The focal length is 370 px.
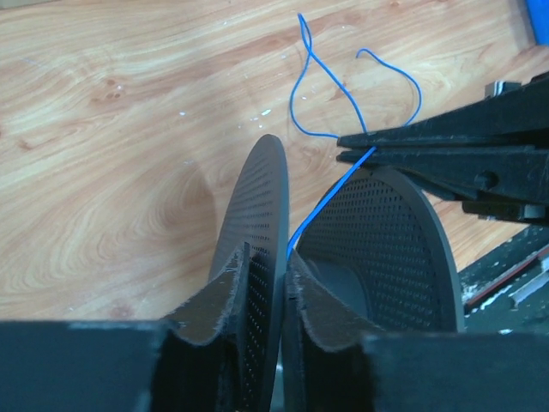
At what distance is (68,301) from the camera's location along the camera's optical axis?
0.866 feet

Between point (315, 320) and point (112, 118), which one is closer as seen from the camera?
point (315, 320)

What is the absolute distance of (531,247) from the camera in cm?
38.9

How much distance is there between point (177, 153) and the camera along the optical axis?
0.294 meters

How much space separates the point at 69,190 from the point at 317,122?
208 mm

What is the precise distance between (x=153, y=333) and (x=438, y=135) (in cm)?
17.7

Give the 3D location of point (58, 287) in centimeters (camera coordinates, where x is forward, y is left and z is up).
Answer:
(26.3, 15.6, -5.9)

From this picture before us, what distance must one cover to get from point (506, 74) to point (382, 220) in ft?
1.038

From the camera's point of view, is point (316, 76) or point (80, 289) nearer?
point (80, 289)

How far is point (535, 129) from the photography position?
0.491ft

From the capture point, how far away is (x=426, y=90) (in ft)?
1.194

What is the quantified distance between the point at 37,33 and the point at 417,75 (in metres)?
0.329

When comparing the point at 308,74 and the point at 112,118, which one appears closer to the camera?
the point at 112,118

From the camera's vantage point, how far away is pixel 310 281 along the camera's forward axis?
104 mm

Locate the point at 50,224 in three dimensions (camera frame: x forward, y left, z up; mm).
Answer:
(265, 163, -13)

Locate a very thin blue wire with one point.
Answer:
(324, 204)

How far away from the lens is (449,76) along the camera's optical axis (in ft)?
1.224

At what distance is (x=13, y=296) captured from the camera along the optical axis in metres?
0.255
